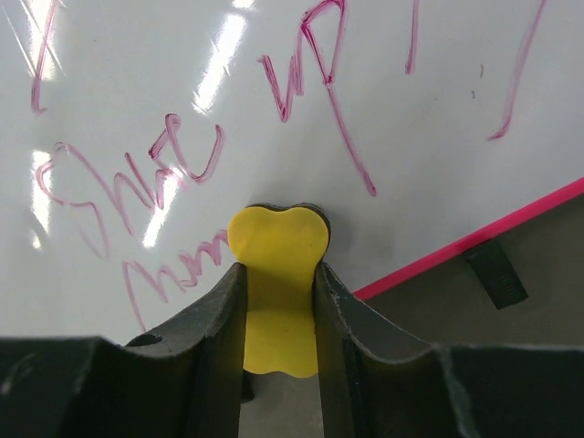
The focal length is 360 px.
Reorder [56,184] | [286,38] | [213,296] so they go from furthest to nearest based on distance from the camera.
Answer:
[56,184] → [286,38] → [213,296]

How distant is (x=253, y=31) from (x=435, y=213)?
0.110 m

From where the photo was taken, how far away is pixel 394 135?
0.152 m

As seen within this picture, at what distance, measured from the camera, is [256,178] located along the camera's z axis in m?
0.161

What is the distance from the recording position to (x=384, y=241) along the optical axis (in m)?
0.171

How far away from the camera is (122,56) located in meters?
0.142

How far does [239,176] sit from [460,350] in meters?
0.137

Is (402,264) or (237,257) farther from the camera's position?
(402,264)

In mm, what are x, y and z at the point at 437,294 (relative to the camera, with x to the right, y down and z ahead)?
(72, 36, 177)

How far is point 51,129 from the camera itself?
15.4cm

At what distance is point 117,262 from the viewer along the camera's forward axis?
179 mm

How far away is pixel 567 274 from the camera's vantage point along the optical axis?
15.7cm

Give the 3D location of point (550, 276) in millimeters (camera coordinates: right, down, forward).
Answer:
(117, 24, 159)

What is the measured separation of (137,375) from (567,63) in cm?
17.3

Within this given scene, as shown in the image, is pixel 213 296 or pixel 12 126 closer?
pixel 213 296

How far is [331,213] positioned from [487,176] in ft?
0.229

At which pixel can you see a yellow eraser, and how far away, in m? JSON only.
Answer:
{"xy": [278, 274], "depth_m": 0.138}

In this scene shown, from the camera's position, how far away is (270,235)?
13.5cm
